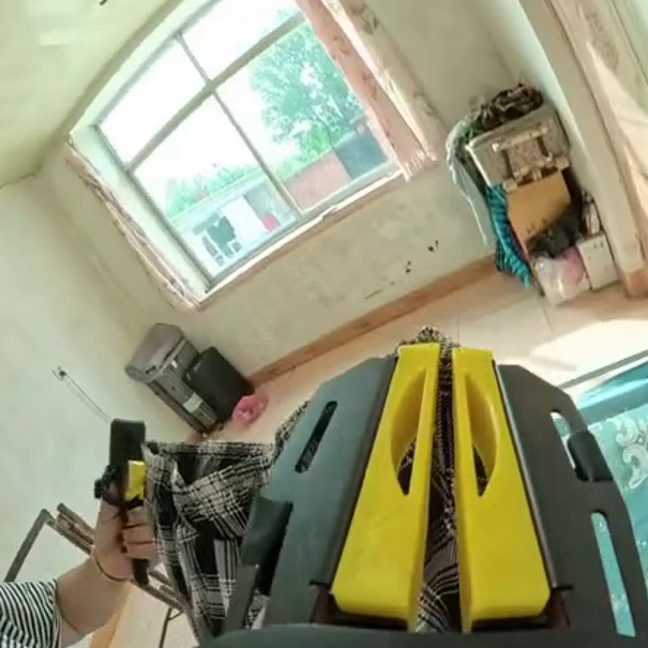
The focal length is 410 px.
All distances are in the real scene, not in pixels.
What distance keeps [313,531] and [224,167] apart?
392.7 centimetres

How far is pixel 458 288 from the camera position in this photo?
3349 millimetres

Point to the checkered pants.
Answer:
(201,509)

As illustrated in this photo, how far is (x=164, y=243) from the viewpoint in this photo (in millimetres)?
3986

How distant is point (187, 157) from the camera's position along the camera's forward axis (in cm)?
364.2

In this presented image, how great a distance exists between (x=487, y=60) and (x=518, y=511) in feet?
10.407

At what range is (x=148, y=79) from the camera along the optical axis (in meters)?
3.331

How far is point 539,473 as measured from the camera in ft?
0.225

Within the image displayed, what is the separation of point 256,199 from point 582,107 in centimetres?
281.2

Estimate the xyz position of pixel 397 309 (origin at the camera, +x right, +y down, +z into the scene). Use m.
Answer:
(0.643, -0.135, 3.614)

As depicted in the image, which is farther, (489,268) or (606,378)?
(489,268)

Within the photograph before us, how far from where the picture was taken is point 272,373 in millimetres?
4366

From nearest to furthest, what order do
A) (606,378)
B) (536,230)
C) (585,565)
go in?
(585,565)
(606,378)
(536,230)

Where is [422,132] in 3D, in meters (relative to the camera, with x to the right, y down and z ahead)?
(0.652, -1.418, 2.789)

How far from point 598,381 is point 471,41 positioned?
2.583 metres

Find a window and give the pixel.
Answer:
(239, 145)

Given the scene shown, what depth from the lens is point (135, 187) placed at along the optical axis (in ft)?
12.840

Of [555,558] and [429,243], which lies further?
[429,243]

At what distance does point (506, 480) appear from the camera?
0.228 feet
